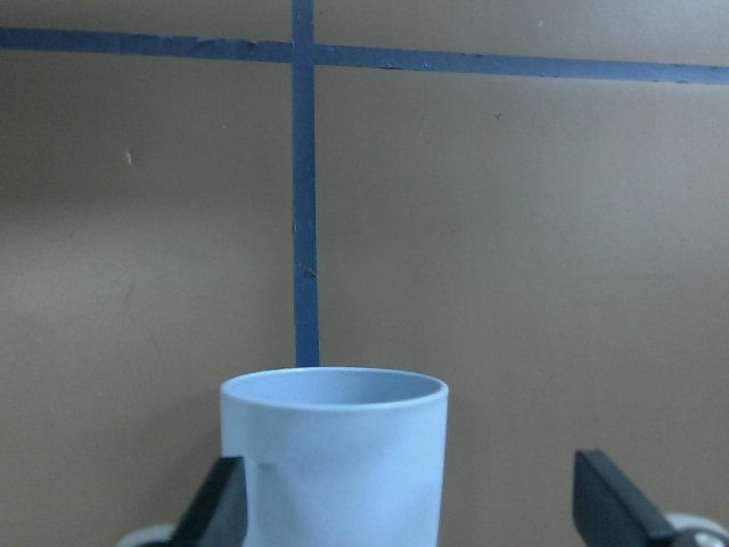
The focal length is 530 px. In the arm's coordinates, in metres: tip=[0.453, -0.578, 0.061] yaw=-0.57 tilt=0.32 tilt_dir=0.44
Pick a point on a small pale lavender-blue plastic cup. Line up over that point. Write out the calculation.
Small pale lavender-blue plastic cup: at (340, 445)
Spot straight below the gripper: (406, 465)
Offset right in the image ≈ -0.021 m
Offset up in the image ≈ 0.009 m
Image right, in the arm's axes = (cos(yaw), sin(yaw)) = (cos(-0.57), sin(-0.57)) = (0.842, -0.540)
Image up, in the arm's axes = (-sin(yaw), cos(yaw)) = (0.540, 0.842)
Move = offset right × image right + offset up × image up = -0.021 × (0.842, -0.540) + 0.009 × (0.540, 0.842) = (-0.013, 0.019) m
New position = tip + move = (0.453, -0.578) + (-0.013, 0.019) = (0.440, -0.559) m
Length of the move = √((-0.013)² + 0.019²) = 0.023 m
Lined up already (within 0.02 m)? 0.023 ≥ 0.02, so no
